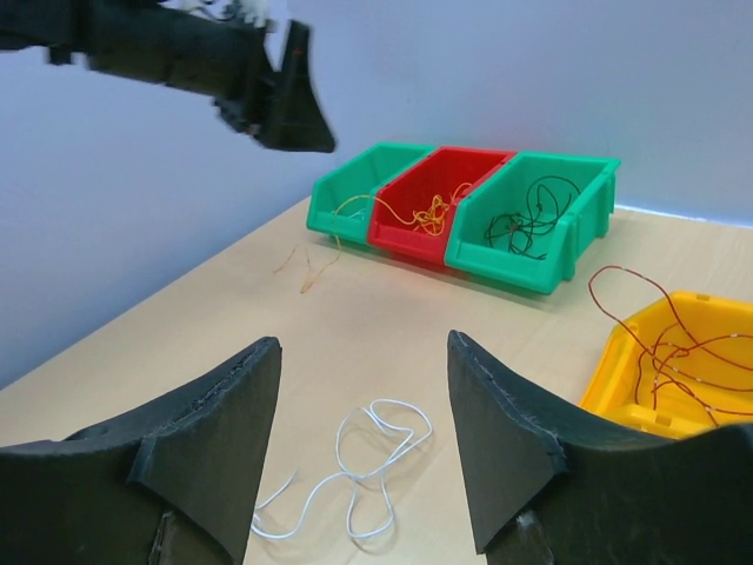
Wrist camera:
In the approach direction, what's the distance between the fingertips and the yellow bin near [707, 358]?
87 mm along the approach axis.

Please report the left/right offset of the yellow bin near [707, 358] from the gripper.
Best guess: 239 mm right.

